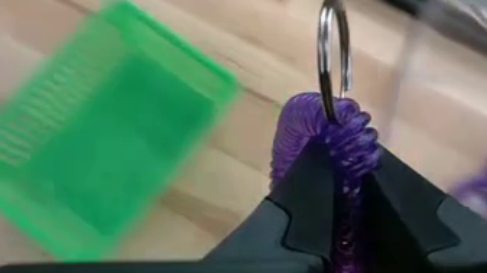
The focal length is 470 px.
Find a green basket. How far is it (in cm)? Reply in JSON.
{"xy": [93, 126], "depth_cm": 35.3}
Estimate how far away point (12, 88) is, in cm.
35.9
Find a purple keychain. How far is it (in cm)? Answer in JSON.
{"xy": [337, 150], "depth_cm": 9.6}
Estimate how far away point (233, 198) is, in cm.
35.2
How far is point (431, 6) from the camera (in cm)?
41.6
